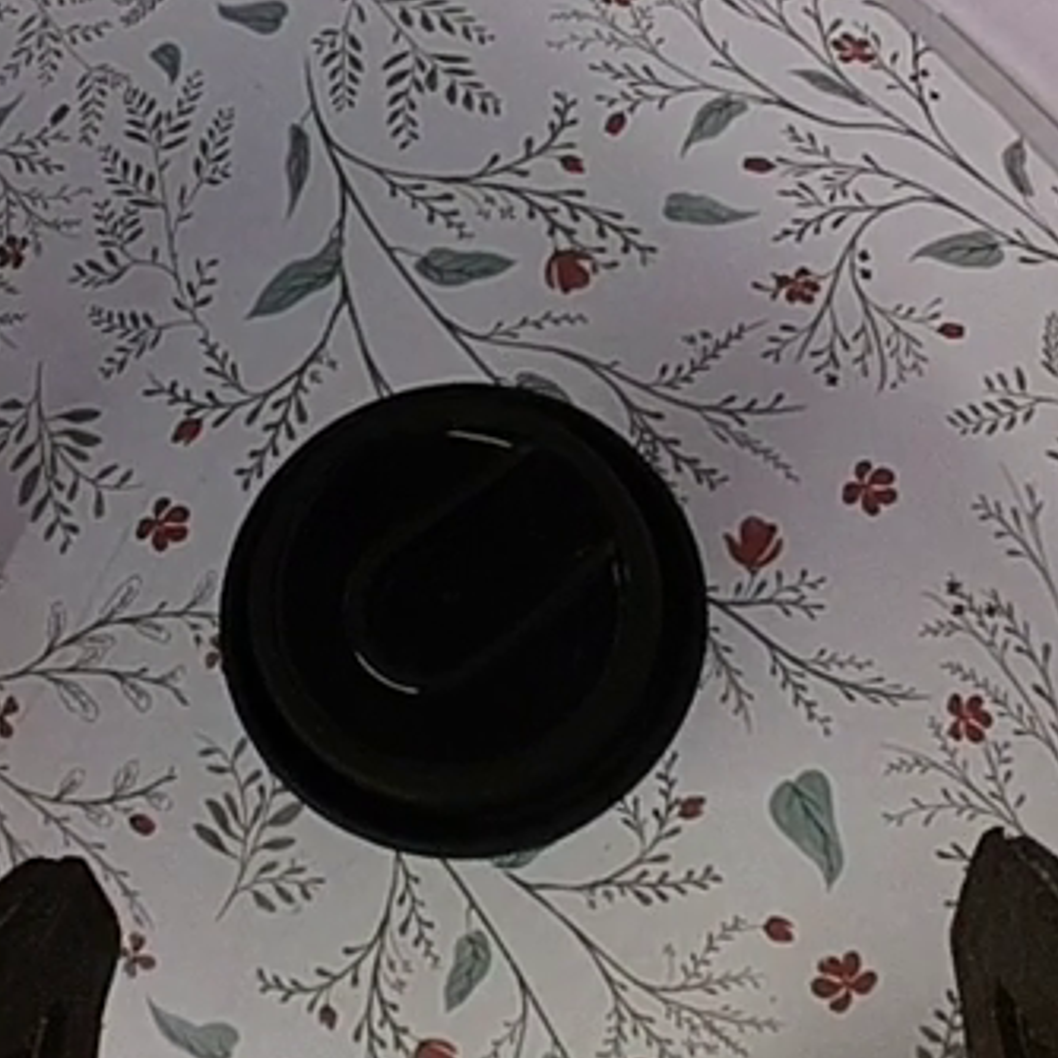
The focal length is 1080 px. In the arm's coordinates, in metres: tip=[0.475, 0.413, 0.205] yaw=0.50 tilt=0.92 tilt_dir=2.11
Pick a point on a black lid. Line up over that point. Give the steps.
Black lid: at (460, 616)
Spot straight below the gripper: (558, 898)
Offset right in the image ≈ -0.014 m
Offset up in the image ≈ 0.049 m
Image right, in the arm's axes = (cos(yaw), sin(yaw)) = (cos(0.50), sin(0.50)) = (0.878, 0.479)
Image up, in the arm's axes = (-sin(yaw), cos(yaw)) = (-0.479, 0.878)
Move = offset right · image right + offset up · image up = -0.014 · (0.878, 0.479) + 0.049 · (-0.479, 0.878) = (-0.036, 0.036) m
Goal = tip + move = (0.475, 0.413) + (-0.036, 0.036) = (0.439, 0.449) m
Distance to move = √((-0.036)² + 0.036²) = 0.051 m
Lined up already (within 0.02 m)? 0.051 ≥ 0.02, so no
